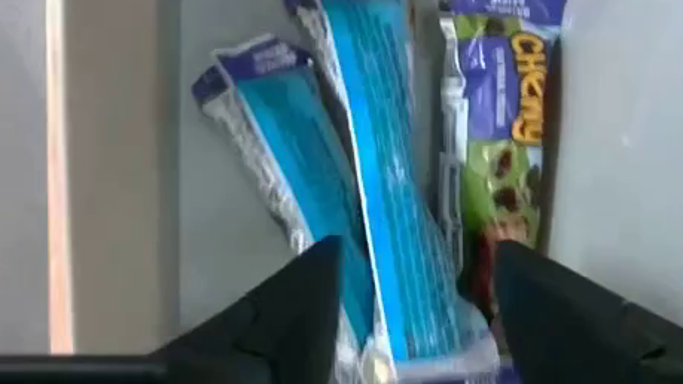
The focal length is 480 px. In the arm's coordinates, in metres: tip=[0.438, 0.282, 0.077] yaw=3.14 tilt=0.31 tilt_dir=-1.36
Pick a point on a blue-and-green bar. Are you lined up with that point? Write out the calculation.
Blue-and-green bar: at (508, 118)
Going straight down, the gripper lands at: (427, 249)
Error right in the image: about 0.023 m
Error up in the image: about 0.035 m
Image right, in the arm's axes = (cos(yaw), sin(yaw)) = (cos(3.14), sin(3.14)) = (-1.000, 0.002)
Image up, in the arm's axes = (-sin(yaw), cos(yaw)) = (-0.002, -1.000)
Move = error right * image right + error up * image up = 0.023 * (-1.000, 0.002) + 0.035 * (-0.002, -1.000) = (-0.023, -0.035) m
New position = tip + move = (0.438, 0.282) + (-0.023, -0.035) = (0.415, 0.247) m
Distance to move = sqrt((-0.023)^2 + (-0.035)^2) = 0.042 m
Lined up (within 0.02 m)? 0.042 >= 0.02, so no
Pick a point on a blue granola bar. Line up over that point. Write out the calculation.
Blue granola bar: at (381, 191)
Going straight down, the gripper lands at: (427, 249)
Error right in the image: about -0.012 m
Error up in the image: about 0.016 m
Image right, in the arm's axes = (cos(yaw), sin(yaw)) = (cos(3.14), sin(3.14)) = (-1.000, 0.002)
Image up, in the arm's axes = (-sin(yaw), cos(yaw)) = (-0.002, -1.000)
Move = error right * image right + error up * image up = -0.012 * (-1.000, 0.002) + 0.016 * (-0.002, -1.000) = (0.012, -0.016) m
New position = tip + move = (0.438, 0.282) + (0.012, -0.016) = (0.450, 0.266) m
Distance to move = sqrt(0.012^2 + (-0.016)^2) = 0.02000 m
Lined up before the move (within 0.02 m)? 0.02000 >= 0.02, so no
